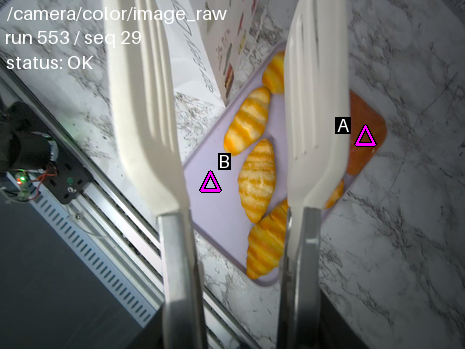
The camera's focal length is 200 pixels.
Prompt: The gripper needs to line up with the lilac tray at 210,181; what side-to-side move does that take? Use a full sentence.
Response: To be in line with the lilac tray at 210,181, the fingertips should slide 2.7 inches left.

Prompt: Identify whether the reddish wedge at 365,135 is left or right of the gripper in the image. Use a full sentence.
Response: With the gripper as reference, the reddish wedge at 365,135 sits to the right.

